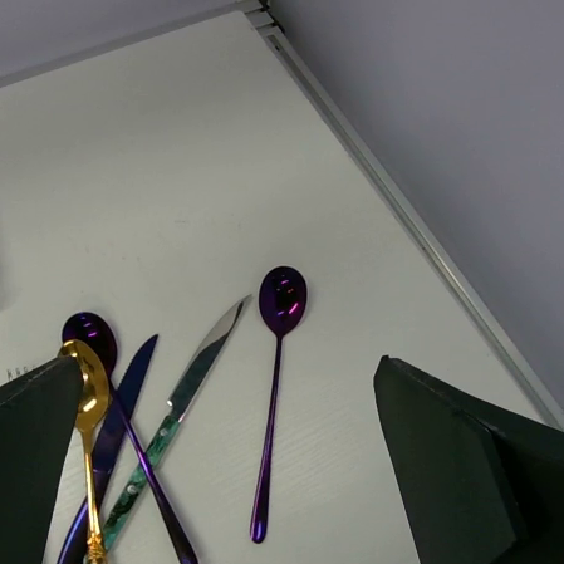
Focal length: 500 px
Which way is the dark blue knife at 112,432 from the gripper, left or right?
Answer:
left
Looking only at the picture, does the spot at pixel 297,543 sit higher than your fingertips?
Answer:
no
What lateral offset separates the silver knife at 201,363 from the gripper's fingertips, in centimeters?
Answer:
2 cm left
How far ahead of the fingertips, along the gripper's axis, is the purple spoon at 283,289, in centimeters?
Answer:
19 cm
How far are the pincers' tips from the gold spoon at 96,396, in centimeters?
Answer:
24 cm
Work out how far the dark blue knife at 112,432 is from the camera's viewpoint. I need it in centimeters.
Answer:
37 cm
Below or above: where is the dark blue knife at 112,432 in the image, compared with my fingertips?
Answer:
below
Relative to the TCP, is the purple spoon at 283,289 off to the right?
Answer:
yes
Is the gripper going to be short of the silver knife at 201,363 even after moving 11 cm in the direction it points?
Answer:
yes
